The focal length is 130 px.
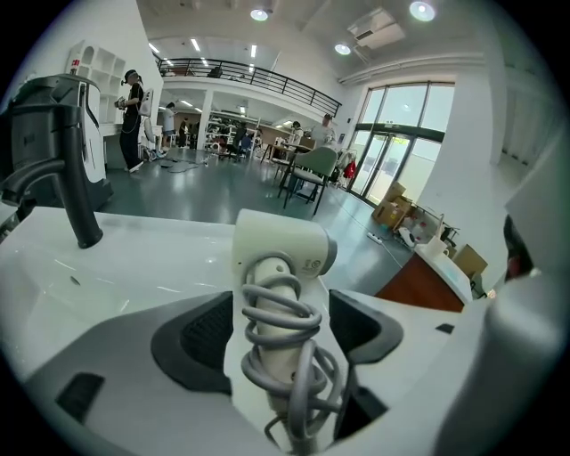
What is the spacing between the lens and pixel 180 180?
152.4cm

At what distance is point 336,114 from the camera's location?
15.696 feet

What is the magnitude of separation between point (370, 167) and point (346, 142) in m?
1.622

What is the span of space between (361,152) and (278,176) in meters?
3.366

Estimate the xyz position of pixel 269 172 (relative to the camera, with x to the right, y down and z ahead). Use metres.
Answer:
(-0.397, -1.417, 3.321)

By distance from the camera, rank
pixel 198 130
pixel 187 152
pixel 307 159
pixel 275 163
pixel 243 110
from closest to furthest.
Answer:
1. pixel 307 159
2. pixel 275 163
3. pixel 187 152
4. pixel 198 130
5. pixel 243 110

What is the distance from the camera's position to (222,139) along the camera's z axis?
4.125 metres

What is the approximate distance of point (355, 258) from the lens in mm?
1150

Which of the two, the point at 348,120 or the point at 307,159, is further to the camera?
the point at 348,120

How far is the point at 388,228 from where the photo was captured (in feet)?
7.819

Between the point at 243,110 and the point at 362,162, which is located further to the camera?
the point at 243,110

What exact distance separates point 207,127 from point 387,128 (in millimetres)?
6179

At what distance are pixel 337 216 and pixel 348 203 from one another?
1.288m

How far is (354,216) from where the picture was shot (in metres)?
2.216

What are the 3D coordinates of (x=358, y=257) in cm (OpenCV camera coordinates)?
(70.4, 29.7, 117.2)

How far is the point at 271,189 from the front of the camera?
2.142 meters

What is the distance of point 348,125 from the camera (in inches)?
167.27

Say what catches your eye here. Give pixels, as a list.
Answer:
- hair dryer [283, 254]
- grey cord [287, 352]
- sink counter [134, 268]
